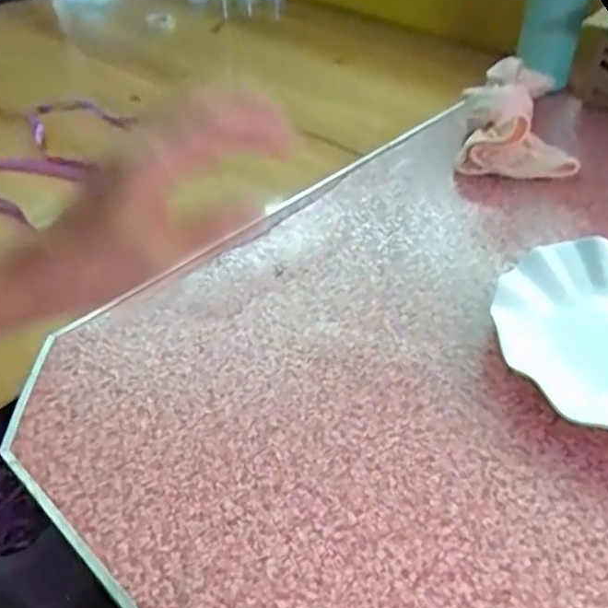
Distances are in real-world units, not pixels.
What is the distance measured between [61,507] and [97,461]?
31 millimetres

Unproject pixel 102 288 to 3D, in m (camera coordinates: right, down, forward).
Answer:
(-0.102, -0.008, 0.317)

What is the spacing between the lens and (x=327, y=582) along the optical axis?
303 mm

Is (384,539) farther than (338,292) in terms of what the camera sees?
No

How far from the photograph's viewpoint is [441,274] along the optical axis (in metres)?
0.472

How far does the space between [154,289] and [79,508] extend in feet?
0.583

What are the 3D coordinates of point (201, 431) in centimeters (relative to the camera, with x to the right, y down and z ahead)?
(-6.1, 7.6, 37.2)

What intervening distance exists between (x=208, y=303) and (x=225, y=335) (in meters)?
0.036

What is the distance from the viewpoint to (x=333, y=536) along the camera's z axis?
0.321m

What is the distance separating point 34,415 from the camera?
1.264ft

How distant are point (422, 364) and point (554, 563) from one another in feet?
0.460

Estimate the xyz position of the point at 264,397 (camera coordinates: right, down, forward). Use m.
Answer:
(-0.025, 0.059, 0.391)

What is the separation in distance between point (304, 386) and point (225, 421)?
5.5cm

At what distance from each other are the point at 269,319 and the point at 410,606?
0.211m

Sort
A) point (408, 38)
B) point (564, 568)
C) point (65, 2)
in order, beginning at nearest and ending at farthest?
point (564, 568) → point (408, 38) → point (65, 2)

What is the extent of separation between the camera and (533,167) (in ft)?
1.846

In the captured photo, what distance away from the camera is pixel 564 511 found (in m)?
0.326

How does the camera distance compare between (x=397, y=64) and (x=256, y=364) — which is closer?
(x=256, y=364)

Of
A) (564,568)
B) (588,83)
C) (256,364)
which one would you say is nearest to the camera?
(564,568)

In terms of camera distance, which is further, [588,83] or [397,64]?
[397,64]

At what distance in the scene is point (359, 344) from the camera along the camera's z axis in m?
0.421

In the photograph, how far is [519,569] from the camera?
0.999 ft

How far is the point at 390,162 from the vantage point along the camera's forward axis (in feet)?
1.940
